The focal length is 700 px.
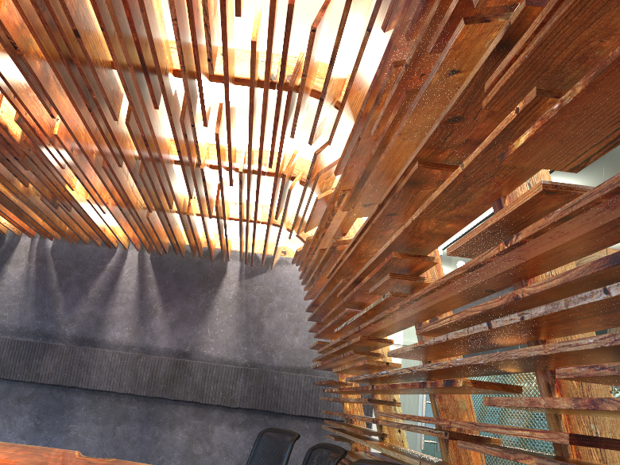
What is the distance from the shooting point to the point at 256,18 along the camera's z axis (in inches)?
120

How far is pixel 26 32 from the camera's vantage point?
3355 mm

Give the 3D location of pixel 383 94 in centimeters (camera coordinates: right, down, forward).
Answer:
(31, -58, 294)

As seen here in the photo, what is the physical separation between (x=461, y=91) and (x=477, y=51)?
0.56 feet

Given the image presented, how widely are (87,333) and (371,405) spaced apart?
11.2 ft

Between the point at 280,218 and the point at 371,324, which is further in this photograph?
the point at 280,218

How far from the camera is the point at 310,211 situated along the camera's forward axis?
553 cm

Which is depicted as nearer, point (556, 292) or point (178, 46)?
point (556, 292)

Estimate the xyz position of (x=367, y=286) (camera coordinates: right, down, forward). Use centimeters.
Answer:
(32, 29, 395)

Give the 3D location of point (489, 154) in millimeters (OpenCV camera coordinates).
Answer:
(503, -220, 1974)

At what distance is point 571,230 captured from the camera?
5.44ft

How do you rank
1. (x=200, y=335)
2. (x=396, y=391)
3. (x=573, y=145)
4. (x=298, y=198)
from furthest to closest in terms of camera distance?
1. (x=200, y=335)
2. (x=298, y=198)
3. (x=396, y=391)
4. (x=573, y=145)

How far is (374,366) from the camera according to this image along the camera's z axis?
4382mm

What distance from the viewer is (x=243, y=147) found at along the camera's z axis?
196 inches

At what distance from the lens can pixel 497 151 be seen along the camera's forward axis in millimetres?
1944

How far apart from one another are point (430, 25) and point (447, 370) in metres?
1.30

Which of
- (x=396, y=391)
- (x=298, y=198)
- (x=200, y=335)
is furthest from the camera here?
(x=200, y=335)

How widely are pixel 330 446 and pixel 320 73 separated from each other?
83.1 inches

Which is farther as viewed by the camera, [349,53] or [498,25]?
[349,53]

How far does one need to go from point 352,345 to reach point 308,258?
5.72ft

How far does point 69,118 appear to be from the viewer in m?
4.31

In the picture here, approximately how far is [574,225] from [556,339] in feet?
2.37

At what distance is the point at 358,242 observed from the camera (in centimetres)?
395
